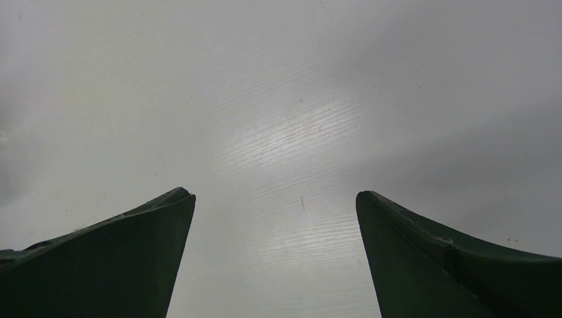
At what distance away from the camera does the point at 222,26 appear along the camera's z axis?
340 mm

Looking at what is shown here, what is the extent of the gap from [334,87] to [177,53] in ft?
0.676

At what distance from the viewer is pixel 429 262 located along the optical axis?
0.078m

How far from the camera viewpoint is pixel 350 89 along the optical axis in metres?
0.297

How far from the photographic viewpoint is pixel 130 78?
1.289ft

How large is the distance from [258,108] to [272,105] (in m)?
0.018

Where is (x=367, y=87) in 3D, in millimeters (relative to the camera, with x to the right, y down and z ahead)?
(91, -71, 291)

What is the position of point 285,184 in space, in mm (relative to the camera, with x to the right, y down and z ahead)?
(7, 31, 331)

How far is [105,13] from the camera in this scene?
0.398 metres

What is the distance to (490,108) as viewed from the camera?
0.258 metres

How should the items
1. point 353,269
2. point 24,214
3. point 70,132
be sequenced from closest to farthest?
1. point 353,269
2. point 70,132
3. point 24,214

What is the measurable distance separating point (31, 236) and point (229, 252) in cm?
39.3

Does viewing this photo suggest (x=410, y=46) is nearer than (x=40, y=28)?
Yes

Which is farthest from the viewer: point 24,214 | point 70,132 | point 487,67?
point 24,214

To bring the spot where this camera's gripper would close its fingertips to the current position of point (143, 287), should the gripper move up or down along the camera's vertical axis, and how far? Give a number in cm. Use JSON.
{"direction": "down", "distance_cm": 2.4}

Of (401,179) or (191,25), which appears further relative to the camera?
(191,25)

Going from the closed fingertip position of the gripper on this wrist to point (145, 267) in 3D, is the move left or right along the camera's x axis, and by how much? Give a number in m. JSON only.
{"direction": "left", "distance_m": 0.042}

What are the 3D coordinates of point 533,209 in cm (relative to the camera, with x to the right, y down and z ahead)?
(22.9, 4.6, 25.4)

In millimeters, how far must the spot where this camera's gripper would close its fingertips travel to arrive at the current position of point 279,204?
189

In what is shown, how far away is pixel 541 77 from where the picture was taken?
0.244m

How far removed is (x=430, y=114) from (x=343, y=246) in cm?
16.3

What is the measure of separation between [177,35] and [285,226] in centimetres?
27.4

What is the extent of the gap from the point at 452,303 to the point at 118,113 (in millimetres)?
442

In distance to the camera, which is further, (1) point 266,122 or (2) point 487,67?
(1) point 266,122

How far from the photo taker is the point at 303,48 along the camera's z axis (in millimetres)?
310

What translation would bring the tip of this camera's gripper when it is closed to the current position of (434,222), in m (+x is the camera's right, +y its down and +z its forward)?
(0.055, 0.004, -0.054)

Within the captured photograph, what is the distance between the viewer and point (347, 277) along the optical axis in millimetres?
316
